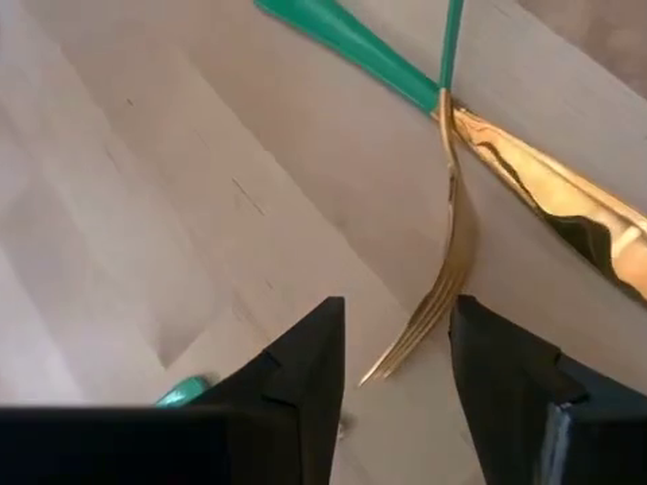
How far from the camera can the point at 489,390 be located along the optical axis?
80 millimetres

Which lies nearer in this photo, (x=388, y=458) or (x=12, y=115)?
(x=388, y=458)

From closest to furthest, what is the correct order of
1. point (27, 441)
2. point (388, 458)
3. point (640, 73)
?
point (27, 441)
point (640, 73)
point (388, 458)

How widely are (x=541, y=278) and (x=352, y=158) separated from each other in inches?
2.94

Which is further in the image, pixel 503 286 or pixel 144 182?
pixel 144 182

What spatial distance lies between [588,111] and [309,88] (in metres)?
0.096

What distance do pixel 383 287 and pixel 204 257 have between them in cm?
7.8

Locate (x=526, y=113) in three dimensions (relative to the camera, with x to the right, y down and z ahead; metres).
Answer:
(0.063, -0.040, 0.130)

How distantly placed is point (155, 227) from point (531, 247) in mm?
153

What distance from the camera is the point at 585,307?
120mm

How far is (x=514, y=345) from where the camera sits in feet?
0.235

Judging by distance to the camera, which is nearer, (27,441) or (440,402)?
(27,441)

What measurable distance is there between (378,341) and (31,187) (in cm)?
20.3

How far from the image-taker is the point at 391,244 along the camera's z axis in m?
0.147

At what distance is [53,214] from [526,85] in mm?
224

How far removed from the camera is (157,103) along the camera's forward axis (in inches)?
7.93

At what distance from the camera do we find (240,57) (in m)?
0.182

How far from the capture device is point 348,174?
0.513 feet

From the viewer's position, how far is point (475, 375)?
0.289ft

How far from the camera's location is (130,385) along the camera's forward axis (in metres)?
0.198

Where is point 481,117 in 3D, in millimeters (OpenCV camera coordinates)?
(51, -40, 136)

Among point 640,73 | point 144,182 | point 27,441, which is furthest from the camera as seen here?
point 144,182

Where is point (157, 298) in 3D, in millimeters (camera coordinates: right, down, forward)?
(-71, 24, 194)
